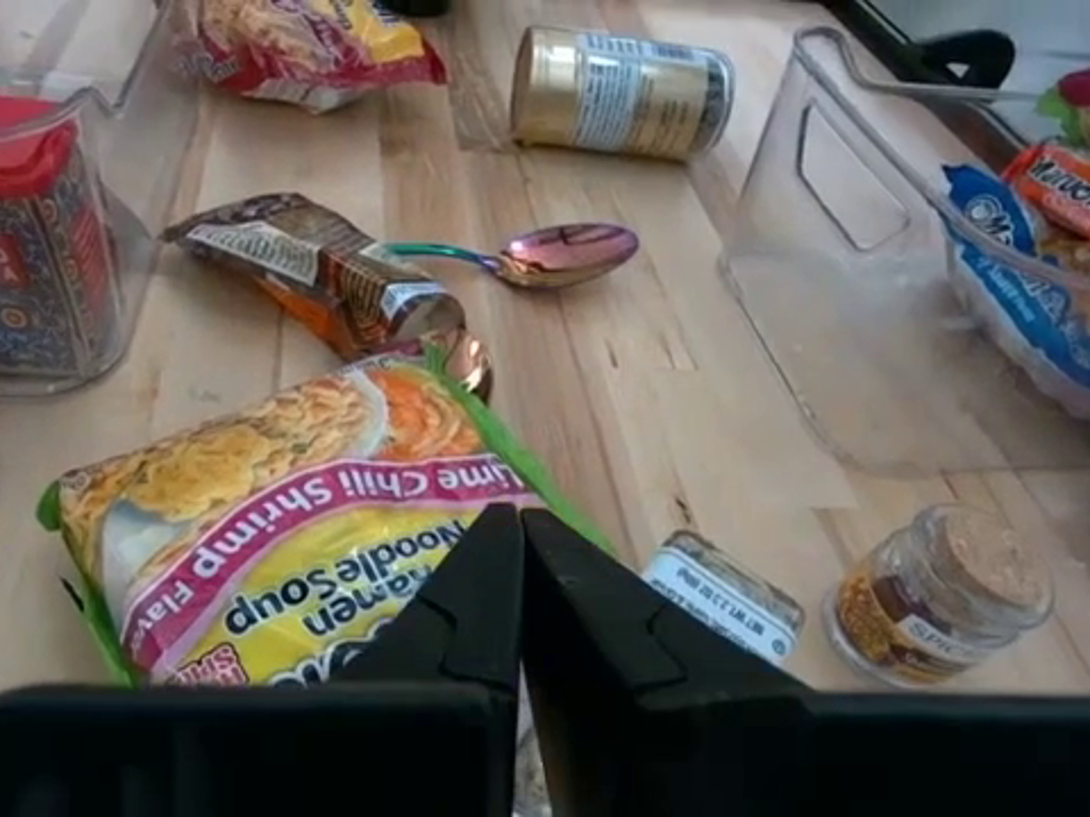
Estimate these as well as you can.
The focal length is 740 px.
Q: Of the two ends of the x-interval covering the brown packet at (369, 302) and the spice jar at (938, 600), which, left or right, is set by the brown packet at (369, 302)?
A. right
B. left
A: B. left
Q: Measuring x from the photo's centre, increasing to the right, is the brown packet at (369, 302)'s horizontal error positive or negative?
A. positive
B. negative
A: B. negative
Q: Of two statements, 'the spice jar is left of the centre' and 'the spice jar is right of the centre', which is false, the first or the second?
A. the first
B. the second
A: A. the first
